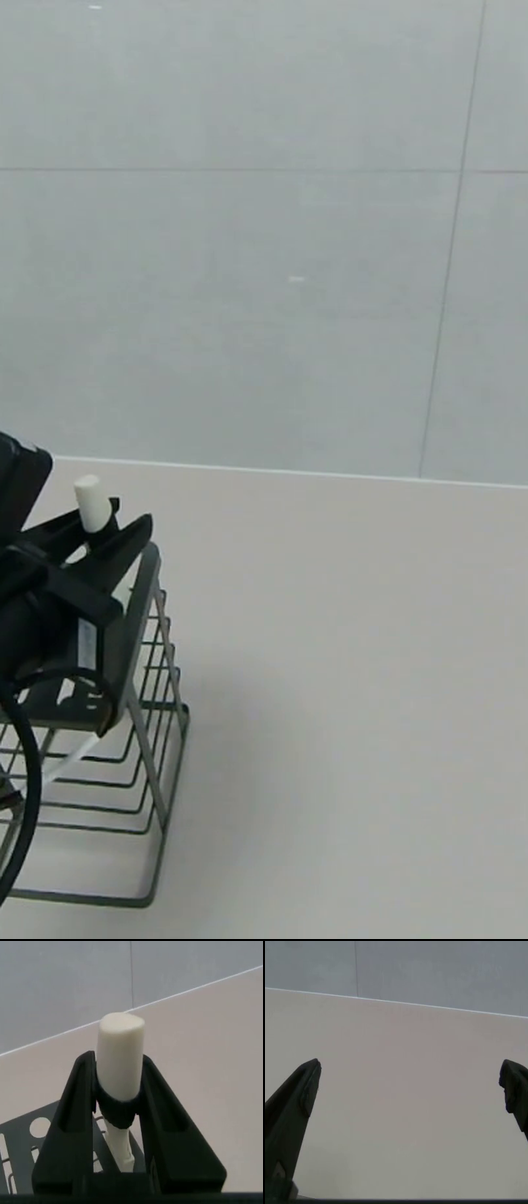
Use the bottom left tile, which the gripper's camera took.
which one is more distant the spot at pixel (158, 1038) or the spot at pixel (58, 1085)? the spot at pixel (158, 1038)
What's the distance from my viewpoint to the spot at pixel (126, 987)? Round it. roughly 63 centimeters
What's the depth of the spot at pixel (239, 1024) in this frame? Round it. roughly 63 centimeters
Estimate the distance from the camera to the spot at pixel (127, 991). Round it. roughly 63 centimeters
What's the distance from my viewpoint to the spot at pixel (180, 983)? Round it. roughly 71 centimeters
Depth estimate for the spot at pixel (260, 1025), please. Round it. roughly 63 centimeters
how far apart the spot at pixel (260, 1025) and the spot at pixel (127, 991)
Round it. roughly 34 centimeters
